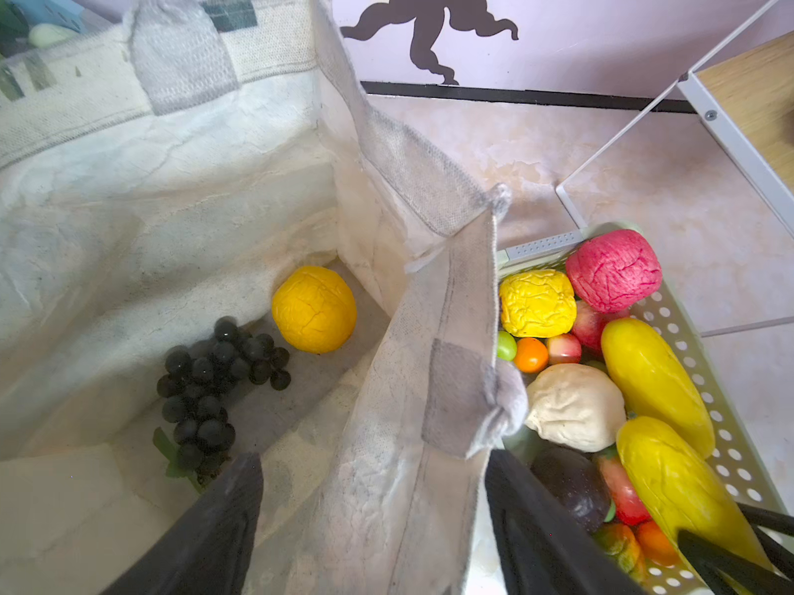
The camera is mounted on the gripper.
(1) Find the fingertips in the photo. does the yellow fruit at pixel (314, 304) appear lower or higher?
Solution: The yellow fruit at pixel (314, 304) is higher in the photo.
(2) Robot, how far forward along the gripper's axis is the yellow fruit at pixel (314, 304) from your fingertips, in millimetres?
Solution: Something like 177 millimetres.
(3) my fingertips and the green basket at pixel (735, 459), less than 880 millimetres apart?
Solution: yes
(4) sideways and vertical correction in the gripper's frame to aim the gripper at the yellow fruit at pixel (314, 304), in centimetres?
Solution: Go 4 centimetres to the left and 5 centimetres down.
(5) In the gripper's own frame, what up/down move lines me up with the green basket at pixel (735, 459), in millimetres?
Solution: The TCP, moving up or down in the end effector's frame to center on the green basket at pixel (735, 459), needs to go 166 millimetres down.
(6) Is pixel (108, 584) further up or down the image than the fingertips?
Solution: Pixel (108, 584) is further down in the image.
